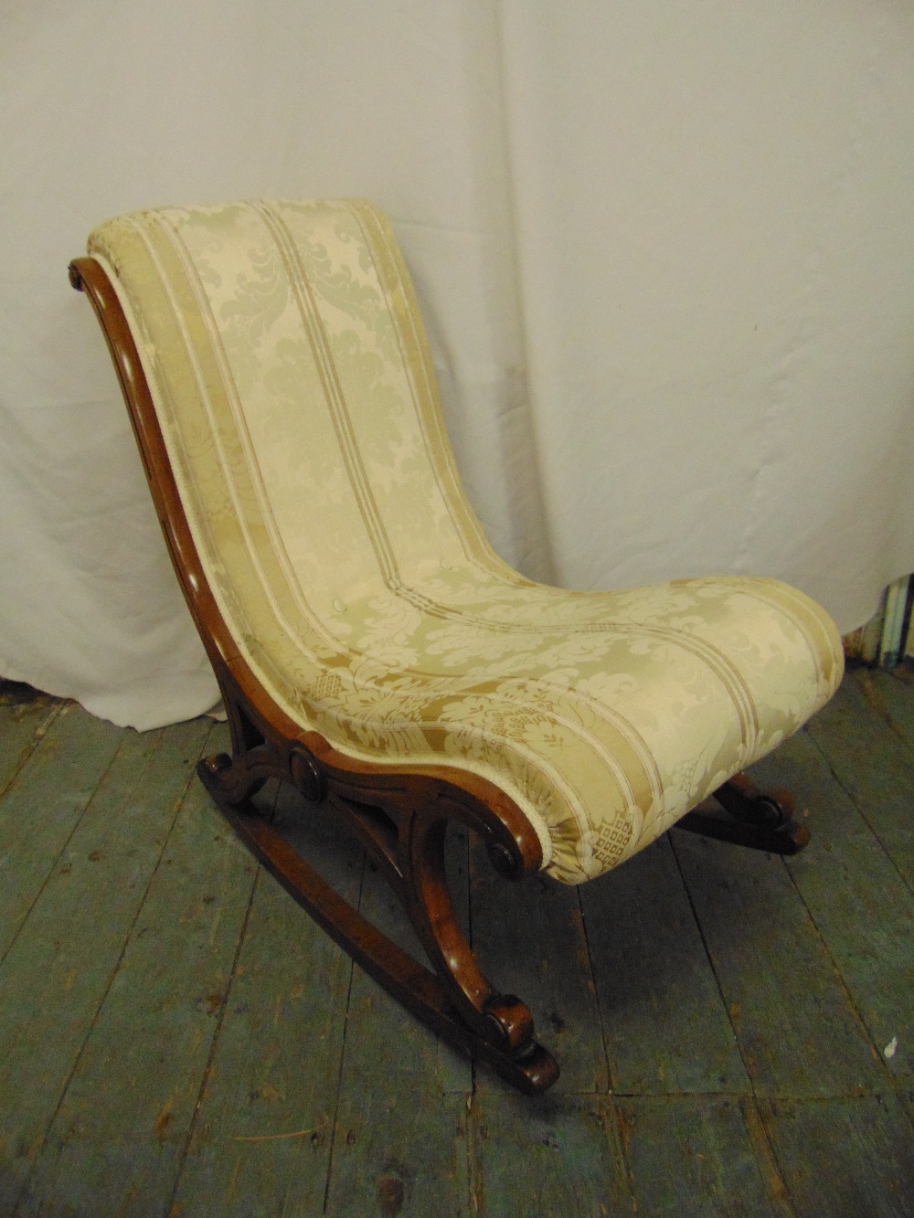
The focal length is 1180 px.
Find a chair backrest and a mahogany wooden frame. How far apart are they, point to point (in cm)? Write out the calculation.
Chair backrest: pixel (294, 416), depth ≈ 136.3 cm
Mahogany wooden frame: pixel (380, 793), depth ≈ 114.9 cm
Difference across the image ≈ 41.7 cm
Depth difference = 136.3 − 114.9 = 21.4 cm
Total distance = √(difference across the image² + depth difference²) = √(41.7² + 21.4²) = 46.9 cm
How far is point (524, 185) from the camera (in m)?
1.436
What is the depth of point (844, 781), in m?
1.542
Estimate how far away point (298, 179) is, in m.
1.503
